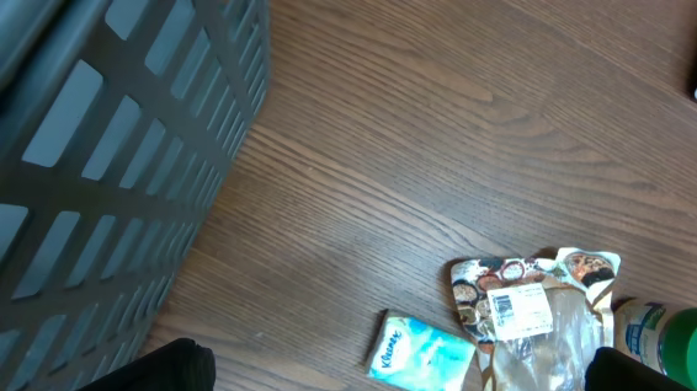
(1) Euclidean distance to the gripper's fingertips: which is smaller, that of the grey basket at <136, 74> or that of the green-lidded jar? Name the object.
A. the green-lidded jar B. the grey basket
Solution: B
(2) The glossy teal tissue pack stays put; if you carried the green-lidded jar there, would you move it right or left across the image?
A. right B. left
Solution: B
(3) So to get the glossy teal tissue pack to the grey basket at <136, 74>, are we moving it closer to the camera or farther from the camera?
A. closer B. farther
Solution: A
